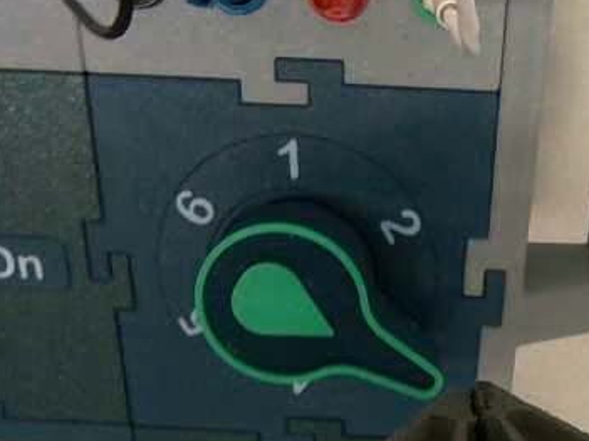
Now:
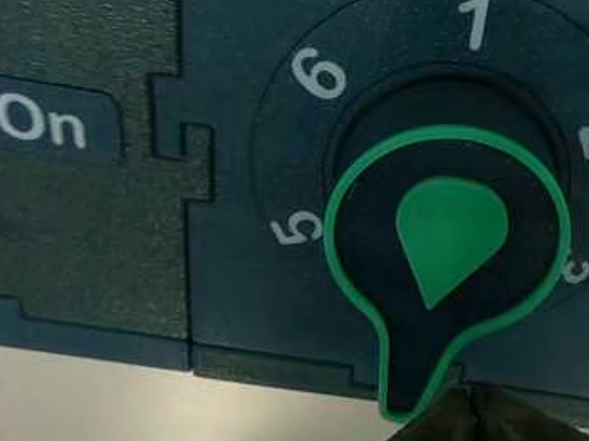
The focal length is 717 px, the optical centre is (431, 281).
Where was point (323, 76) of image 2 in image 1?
[197, 208]
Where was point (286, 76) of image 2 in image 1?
[173, 212]
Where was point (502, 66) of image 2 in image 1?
[316, 187]
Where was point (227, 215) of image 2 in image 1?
[146, 317]
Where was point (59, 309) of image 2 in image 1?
[31, 408]
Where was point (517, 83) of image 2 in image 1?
[329, 197]
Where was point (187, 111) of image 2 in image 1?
[110, 244]
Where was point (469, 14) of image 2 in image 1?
[285, 156]
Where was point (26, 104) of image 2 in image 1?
[2, 252]
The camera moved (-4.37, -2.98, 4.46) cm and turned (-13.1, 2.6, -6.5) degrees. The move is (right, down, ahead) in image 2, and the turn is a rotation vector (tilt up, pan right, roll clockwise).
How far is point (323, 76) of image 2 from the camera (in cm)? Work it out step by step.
Match in image 1: (197, 208)
Lens distortion: small
Corrected for the turn = (197, 208) rotated by (13.1, -2.6, 6.5) degrees = (166, 2)
Shift in x = 166 − 323 = -157 px
Pixels from centre = 166 − 431 = -265 px
Depth = (focal length × move right − pixels from centre × move ahead) ÷ shift = (717 × (-4.37) − (-265) × 4.46) ÷ (-157) = (-3133.29 − (-1181.9)) ÷ (-157) = -1951.39 ÷ (-157) = 12.4 cm
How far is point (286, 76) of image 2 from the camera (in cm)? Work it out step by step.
Match in image 1: (173, 212)
Lens distortion: small
Corrected for the turn = (173, 212) rotated by (13.1, -2.6, 6.5) degrees = (140, 3)
Shift in x = 140 − 286 = -146 px
Pixels from centre = 140 − 431 = -291 px
Depth = (focal length × move right − pixels from centre × move ahead) ÷ shift = (717 × (-4.37) − (-291) × 4.46) ÷ (-146) = (-3133.29 − (-1297.86)) ÷ (-146) = -1835.43 ÷ (-146) = 12.6 cm
